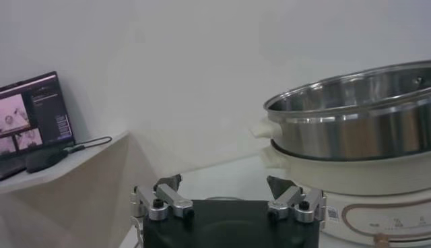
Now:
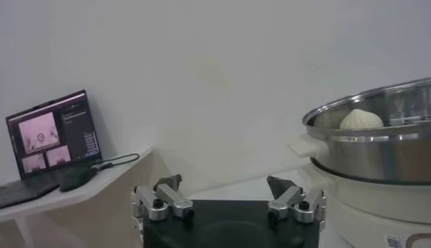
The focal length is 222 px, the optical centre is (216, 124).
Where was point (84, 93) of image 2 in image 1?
[55, 74]
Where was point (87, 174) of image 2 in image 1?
[55, 156]
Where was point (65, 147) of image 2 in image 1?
[36, 130]
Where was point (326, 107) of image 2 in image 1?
[289, 94]
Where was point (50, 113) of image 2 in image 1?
[19, 95]
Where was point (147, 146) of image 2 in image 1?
[122, 129]
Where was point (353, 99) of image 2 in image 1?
[312, 87]
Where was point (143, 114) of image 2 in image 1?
[117, 98]
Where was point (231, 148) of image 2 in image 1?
[205, 133]
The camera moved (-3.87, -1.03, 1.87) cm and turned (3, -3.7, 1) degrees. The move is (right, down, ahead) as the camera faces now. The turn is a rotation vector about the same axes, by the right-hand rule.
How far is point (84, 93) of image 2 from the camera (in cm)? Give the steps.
Match in image 1: (55, 74)
Lens distortion: small
Without the rotation = (55, 74) rotated by (-3, 3.7, -1) degrees = (77, 90)
Shift in x = 77 - 84 = -7 px, too small to triangulate
Depth ≈ 78.1 cm
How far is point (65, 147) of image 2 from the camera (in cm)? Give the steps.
Match in image 1: (36, 130)
Lens distortion: small
Without the rotation = (36, 130) rotated by (-3, 3.7, -1) degrees = (58, 144)
Shift in x = 58 - 65 = -7 px, too small to triangulate
Depth ≈ 81.2 cm
